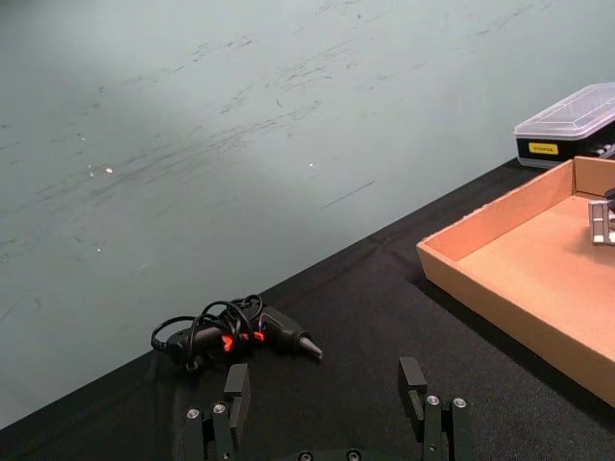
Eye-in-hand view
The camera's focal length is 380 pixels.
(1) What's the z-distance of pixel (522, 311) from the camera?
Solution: Depth: 9.7 inches.
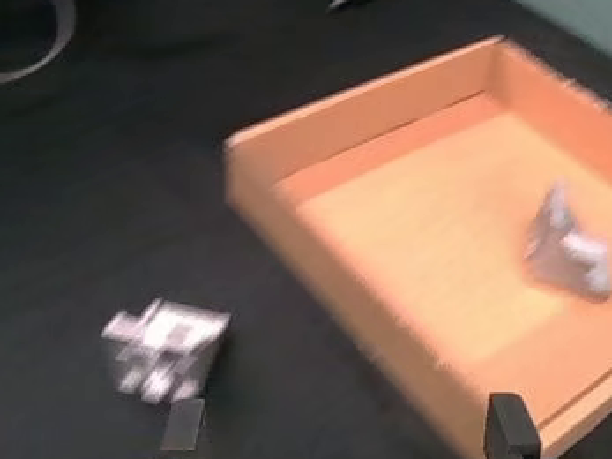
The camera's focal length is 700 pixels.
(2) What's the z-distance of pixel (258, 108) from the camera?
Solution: Depth: 16.9 inches.
